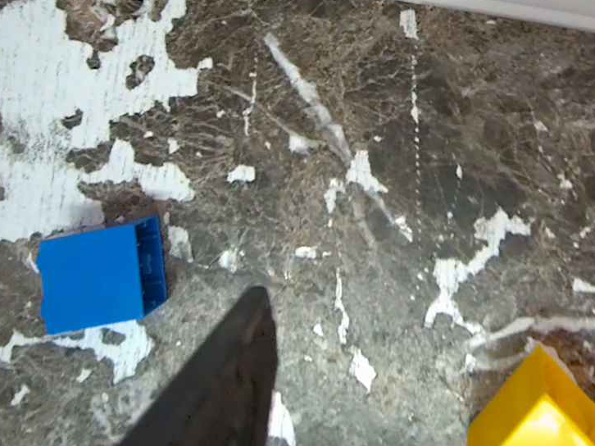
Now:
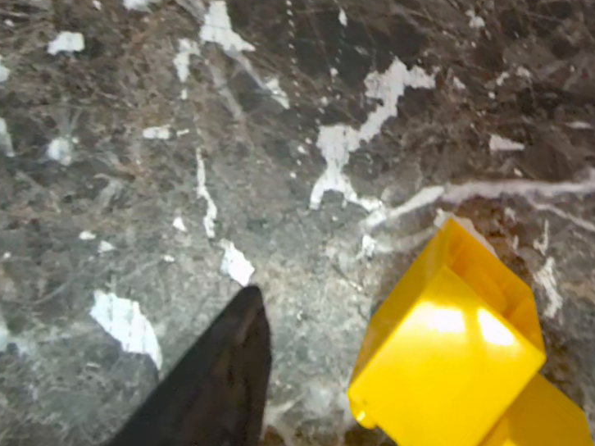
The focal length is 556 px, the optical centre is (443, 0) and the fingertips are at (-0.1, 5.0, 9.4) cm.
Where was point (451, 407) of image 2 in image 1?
out of view
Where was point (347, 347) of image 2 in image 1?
out of view
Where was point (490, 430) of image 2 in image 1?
out of view
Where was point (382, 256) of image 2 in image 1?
[481, 372]
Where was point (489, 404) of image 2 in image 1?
out of view
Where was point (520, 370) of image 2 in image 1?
out of view
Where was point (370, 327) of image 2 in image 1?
[469, 434]
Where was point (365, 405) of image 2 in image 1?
out of view
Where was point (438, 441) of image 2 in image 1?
out of view
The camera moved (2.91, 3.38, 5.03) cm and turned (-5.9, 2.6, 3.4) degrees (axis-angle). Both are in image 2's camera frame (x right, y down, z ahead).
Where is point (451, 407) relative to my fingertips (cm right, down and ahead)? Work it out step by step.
Same point in image 1: out of view, so can't triangulate
Depth by eye ≈ 13.3 cm
Right of the camera ≈ 0.2 cm
Down from the camera ≈ 9.1 cm
Offset = (right, down, depth) - fingertips = (0.2, 9.1, 13.3) - (-0.1, 5.0, 9.4) = (0.3, 4.1, 3.9) cm
Would the fingertips close on that exact spot? no
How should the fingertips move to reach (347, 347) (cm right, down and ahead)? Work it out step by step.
Same point in image 1: out of view, so can't triangulate
Depth by eye ≈ 16.5 cm
Right of the camera ≈ -2.8 cm
Down from the camera ≈ 9.6 cm
Offset = (right, down, depth) - fingertips = (-2.8, 9.6, 16.5) - (-0.1, 5.0, 9.4) = (-2.7, 4.6, 7.1) cm
Would the fingertips close on that exact spot? no
